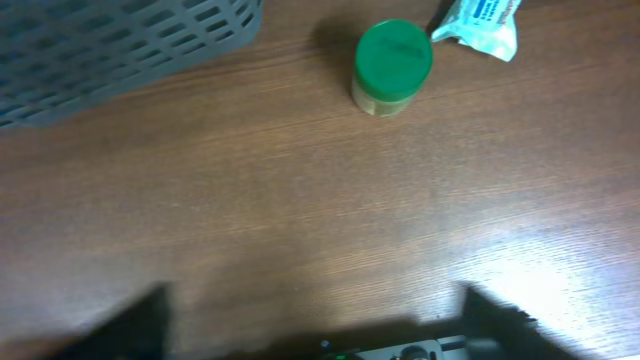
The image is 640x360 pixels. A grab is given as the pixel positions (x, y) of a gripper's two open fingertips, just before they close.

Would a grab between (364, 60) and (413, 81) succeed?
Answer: No

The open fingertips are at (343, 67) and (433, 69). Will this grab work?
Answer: Yes

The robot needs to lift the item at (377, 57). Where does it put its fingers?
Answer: [[345, 55], [432, 87]]

